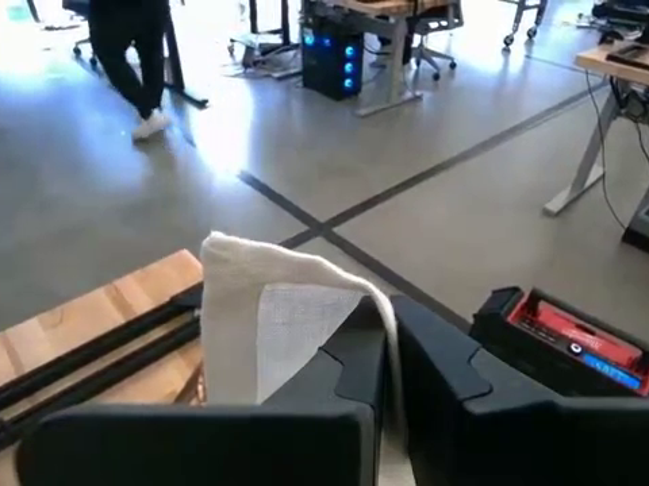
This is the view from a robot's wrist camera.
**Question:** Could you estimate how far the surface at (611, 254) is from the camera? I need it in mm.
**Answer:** approx. 2055 mm

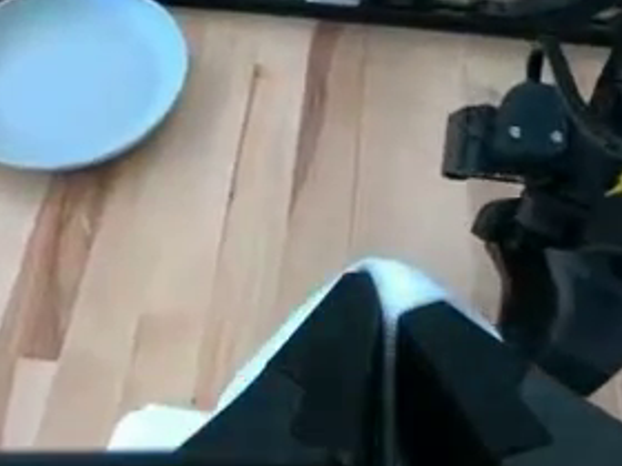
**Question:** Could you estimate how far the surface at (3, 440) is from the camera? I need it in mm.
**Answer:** approx. 461 mm

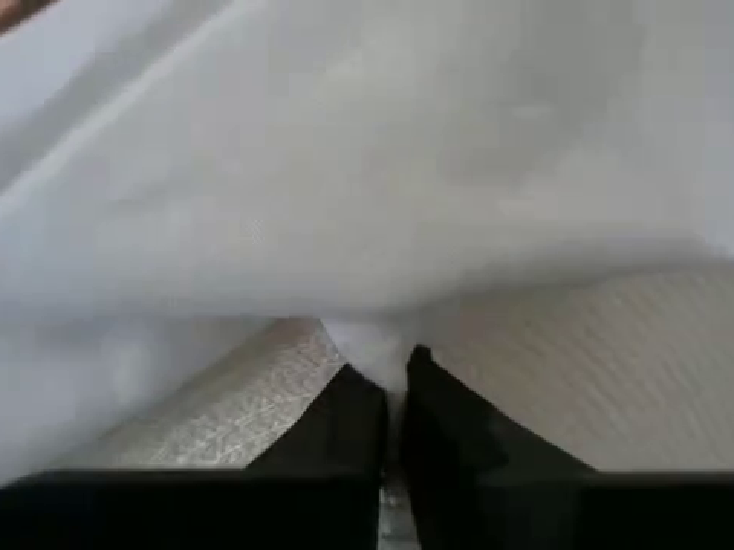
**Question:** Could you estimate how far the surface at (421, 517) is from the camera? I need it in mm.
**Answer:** approx. 82 mm

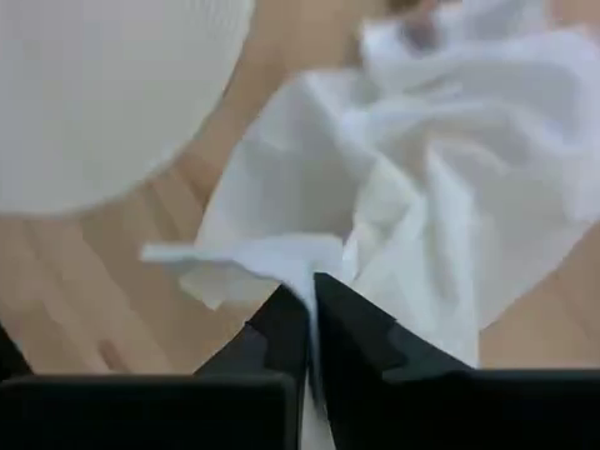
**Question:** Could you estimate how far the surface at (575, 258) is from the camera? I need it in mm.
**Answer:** approx. 285 mm

